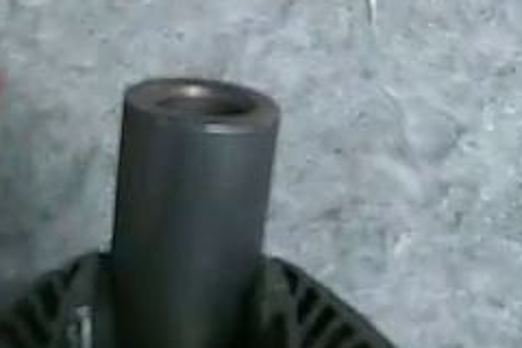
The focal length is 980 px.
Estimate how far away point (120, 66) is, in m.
0.23
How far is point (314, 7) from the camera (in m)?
0.25
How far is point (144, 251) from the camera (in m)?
0.11
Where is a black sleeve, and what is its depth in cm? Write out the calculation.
Pixel: (196, 229)
Endpoints: (114, 231), (261, 246)
Size in the image = sqrt((261 - 114)**2 + (246 - 231)**2) = 148 px
Actual size ~ 1.8 cm
Depth = focal length * actual size / size in the image = 980 * 1.8 / 148 = 11.9 cm
